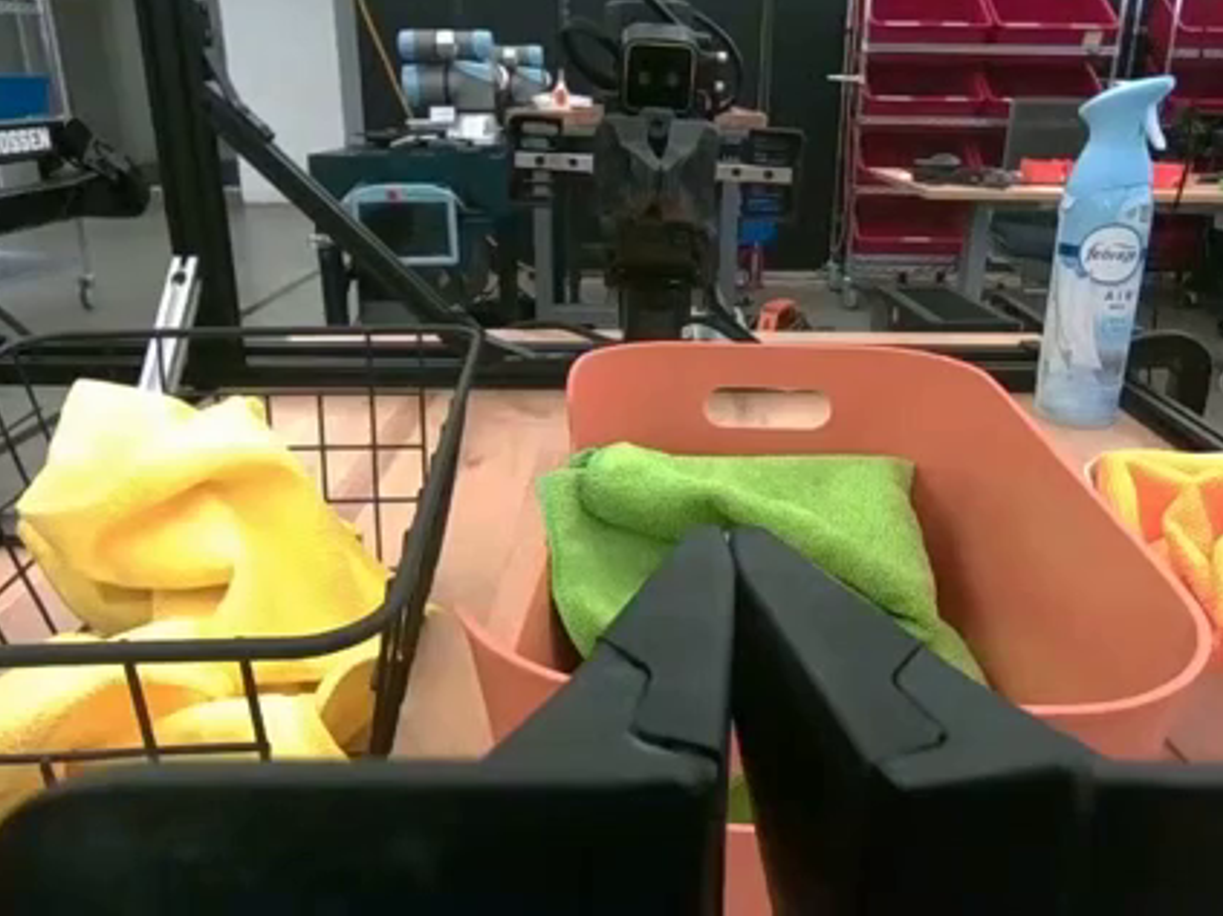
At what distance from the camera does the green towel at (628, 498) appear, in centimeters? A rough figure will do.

36 cm

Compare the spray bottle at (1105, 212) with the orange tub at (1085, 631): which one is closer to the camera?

the orange tub

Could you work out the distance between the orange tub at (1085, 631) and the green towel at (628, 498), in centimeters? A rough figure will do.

16 cm

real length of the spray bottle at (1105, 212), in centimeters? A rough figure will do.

23 cm

